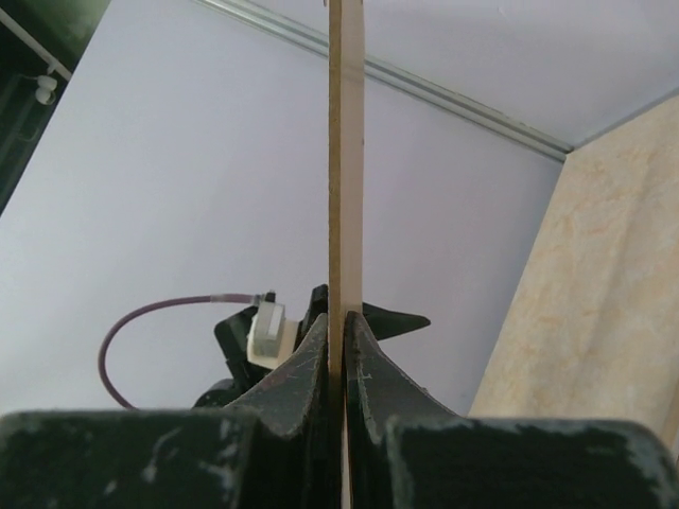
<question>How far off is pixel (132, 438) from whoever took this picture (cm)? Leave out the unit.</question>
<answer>3.2</answer>
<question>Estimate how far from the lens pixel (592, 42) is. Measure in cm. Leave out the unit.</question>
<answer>60.8</answer>
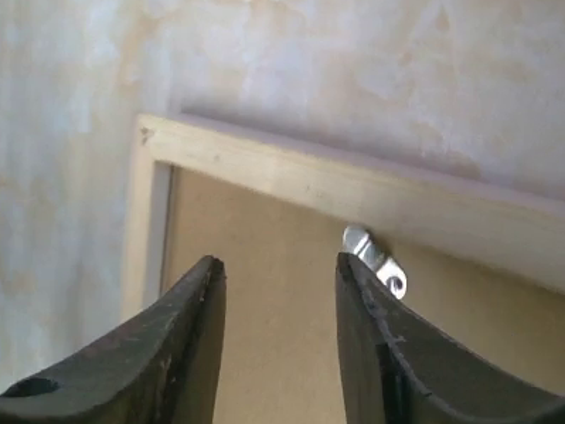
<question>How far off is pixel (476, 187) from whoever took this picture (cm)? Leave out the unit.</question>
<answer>15.1</answer>
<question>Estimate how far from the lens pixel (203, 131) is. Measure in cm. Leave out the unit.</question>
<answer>19.9</answer>
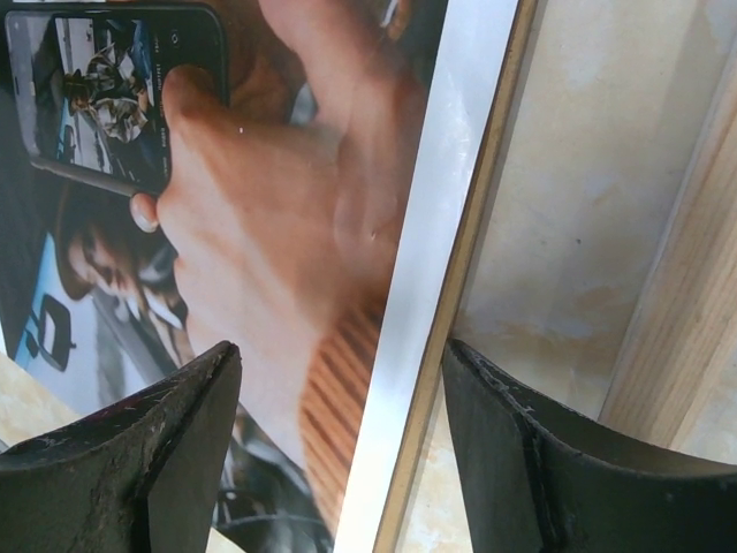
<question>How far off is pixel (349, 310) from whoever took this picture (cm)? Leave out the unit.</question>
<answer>16.1</answer>
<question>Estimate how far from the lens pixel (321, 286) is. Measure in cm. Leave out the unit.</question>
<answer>16.4</answer>
